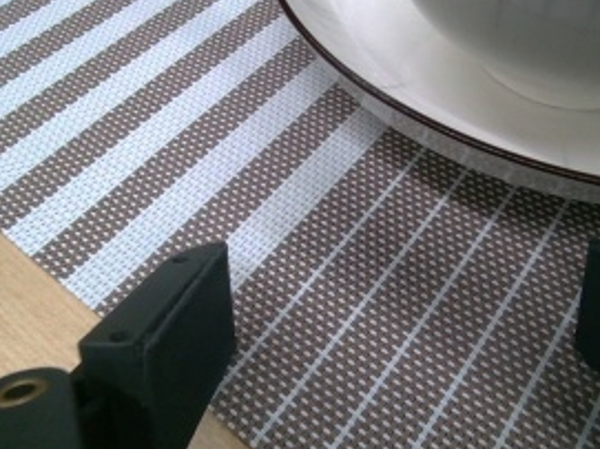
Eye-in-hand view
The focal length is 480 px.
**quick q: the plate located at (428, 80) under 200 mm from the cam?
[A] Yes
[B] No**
A

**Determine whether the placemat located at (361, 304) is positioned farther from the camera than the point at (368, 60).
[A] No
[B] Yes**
A

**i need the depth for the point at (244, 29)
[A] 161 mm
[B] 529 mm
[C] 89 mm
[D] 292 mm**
A

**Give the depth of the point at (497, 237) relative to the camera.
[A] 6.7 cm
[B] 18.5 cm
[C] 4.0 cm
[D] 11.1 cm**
D

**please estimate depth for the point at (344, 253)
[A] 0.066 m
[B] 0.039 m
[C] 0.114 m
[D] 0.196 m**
C

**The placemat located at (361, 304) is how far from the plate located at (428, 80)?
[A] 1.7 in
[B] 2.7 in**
B

